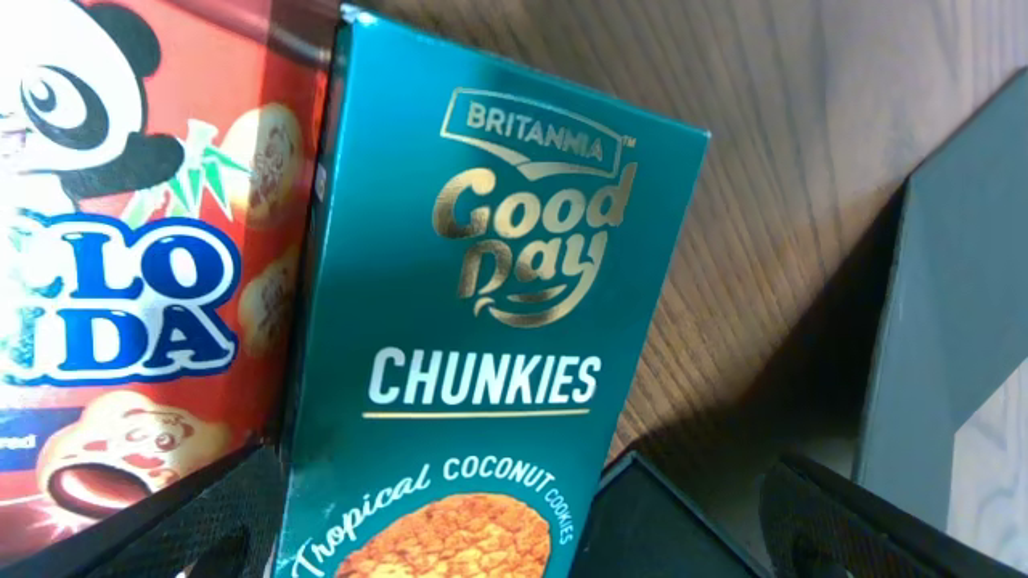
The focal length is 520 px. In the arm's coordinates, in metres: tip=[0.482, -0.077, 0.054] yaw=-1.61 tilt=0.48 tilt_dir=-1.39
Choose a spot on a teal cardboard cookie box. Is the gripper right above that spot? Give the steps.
Teal cardboard cookie box: at (505, 185)
Spot straight below the gripper: (464, 408)
Gap right in the picture ≈ 0.010 m
Gap up in the picture ≈ 0.048 m
Picture right, in the arm's axes = (cos(yaw), sin(yaw)) = (cos(-1.61), sin(-1.61)) = (-0.039, -0.999)
Picture up, in the arm's axes = (-sin(yaw), cos(yaw)) = (0.999, -0.039)
Move = gap right × picture right + gap up × picture up = 0.010 × (-0.039, -0.999) + 0.048 × (0.999, -0.039) = (0.048, -0.012) m
Target = tip + move = (0.482, -0.077) + (0.048, -0.012) = (0.530, -0.089) m
Distance to move = √(0.048² + (-0.012)²) = 0.049 m
Lined up (within 0.02 m)? 0.049 ≥ 0.02, so no
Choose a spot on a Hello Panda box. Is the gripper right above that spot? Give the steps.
Hello Panda box: at (163, 90)
Spot straight below the gripper: (464, 408)
Gap right in the picture ≈ -0.044 m
Gap up in the picture ≈ 0.065 m
Picture right, in the arm's axes = (cos(yaw), sin(yaw)) = (cos(-1.61), sin(-1.61)) = (-0.039, -0.999)
Picture up, in the arm's axes = (-sin(yaw), cos(yaw)) = (0.999, -0.039)
Move = gap right × picture right + gap up × picture up = -0.044 × (-0.039, -0.999) + 0.065 × (0.999, -0.039) = (0.067, 0.041) m
Target = tip + move = (0.482, -0.077) + (0.067, 0.041) = (0.549, -0.036) m
Distance to move = √(0.067² + 0.041²) = 0.079 m
Lined up (within 0.02 m)? 0.079 ≥ 0.02, so no
